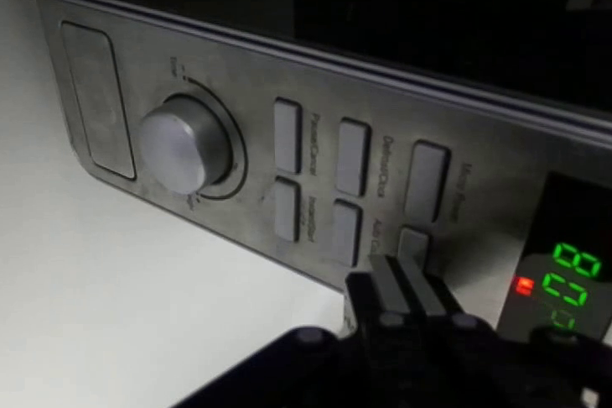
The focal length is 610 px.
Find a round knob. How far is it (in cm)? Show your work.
Location: (184, 143)
Endpoints: (157, 108), (211, 184)
Apparent span = √((211 − 157)² + (184 − 108)²) = 93 px
Real span ≈ 2.9 cm
Distance from the camera = focal length × real span ÷ apparent span = 610 × 2.9 ÷ 93 = 19.0 cm
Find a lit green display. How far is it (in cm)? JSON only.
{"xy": [572, 274], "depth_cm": 14.7}
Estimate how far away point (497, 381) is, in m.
0.11
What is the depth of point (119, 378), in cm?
37.1
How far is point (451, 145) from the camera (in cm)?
15.0
